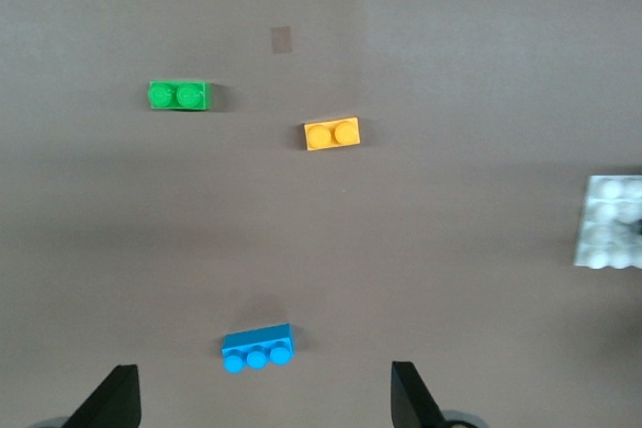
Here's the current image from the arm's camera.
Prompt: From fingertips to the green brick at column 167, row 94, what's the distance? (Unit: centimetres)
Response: Around 38.5 centimetres.

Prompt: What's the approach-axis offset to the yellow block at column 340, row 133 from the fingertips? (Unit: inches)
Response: Around 13.3 inches.

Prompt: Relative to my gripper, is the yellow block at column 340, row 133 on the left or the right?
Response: Right.

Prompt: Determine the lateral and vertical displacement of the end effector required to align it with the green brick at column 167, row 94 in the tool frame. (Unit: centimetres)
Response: Left 13.2 centimetres, up 16.3 centimetres.

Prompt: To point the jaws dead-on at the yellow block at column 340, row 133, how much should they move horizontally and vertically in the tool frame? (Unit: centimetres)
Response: Right 6.3 centimetres, up 12.1 centimetres.

